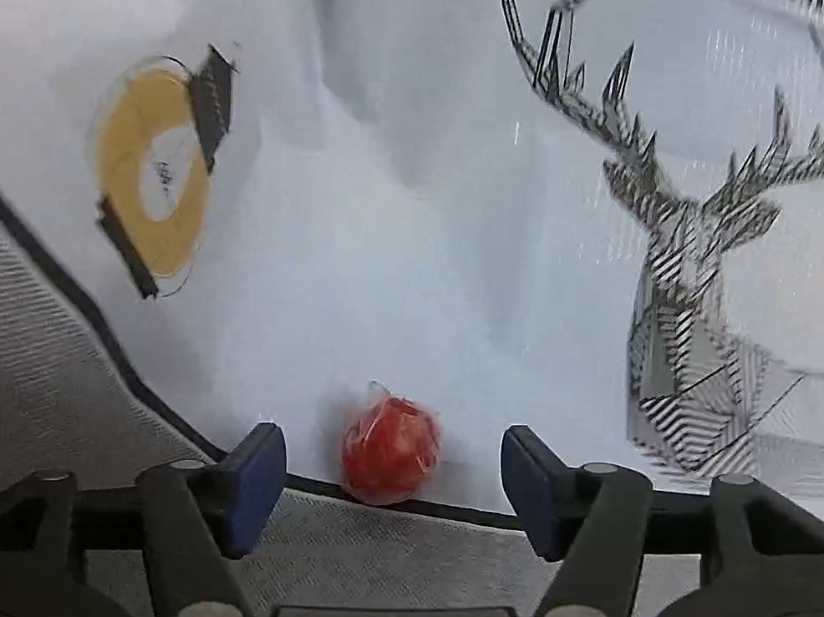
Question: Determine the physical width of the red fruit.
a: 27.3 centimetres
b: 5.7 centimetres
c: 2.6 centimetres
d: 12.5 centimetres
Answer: c: 2.6 centimetres

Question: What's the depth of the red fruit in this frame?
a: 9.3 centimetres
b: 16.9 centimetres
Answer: b: 16.9 centimetres

